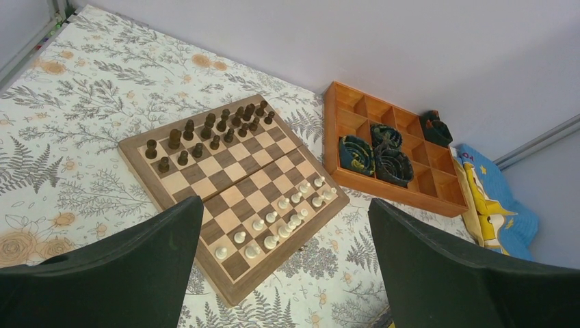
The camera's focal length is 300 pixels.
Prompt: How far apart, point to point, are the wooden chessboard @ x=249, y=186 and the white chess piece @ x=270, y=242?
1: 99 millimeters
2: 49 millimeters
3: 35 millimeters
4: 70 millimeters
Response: 1

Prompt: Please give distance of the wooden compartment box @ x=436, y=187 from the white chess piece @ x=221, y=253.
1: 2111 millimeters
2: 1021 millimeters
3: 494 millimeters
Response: 3

